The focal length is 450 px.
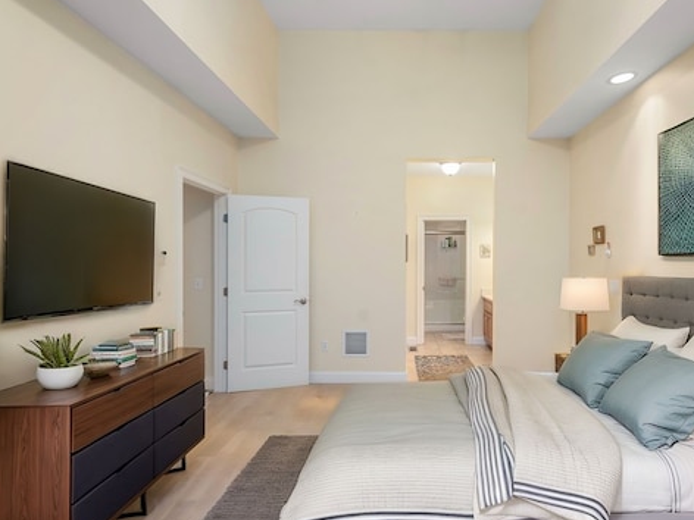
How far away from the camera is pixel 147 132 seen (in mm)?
3086

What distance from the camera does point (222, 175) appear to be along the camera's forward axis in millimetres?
4536

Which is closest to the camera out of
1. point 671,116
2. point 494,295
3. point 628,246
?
point 671,116

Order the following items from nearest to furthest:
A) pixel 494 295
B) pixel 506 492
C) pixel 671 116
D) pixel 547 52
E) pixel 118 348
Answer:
pixel 506 492 → pixel 118 348 → pixel 671 116 → pixel 547 52 → pixel 494 295

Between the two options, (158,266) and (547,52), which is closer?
(158,266)

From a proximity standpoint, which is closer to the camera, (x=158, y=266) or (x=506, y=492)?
(x=506, y=492)

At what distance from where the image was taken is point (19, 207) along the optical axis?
2.01 m

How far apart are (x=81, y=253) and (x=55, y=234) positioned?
0.65ft

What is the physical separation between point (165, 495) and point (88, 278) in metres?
1.29

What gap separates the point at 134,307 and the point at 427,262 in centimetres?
743

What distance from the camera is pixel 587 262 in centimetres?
427

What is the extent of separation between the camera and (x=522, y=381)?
246 cm

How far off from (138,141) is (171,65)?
56 centimetres

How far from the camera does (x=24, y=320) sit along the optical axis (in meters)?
2.07

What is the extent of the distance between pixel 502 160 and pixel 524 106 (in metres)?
0.62

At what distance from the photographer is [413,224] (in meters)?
7.41

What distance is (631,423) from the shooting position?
191 centimetres

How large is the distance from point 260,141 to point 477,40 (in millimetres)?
2575

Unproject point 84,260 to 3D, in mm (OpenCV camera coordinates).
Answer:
(-1376, 5, 2387)

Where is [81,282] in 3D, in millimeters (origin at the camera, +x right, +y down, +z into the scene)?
(-1382, 120, 2370)

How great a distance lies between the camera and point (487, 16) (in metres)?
4.55

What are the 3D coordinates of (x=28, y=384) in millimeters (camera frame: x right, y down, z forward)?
(-1405, 550, 2005)

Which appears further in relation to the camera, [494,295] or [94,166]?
[494,295]
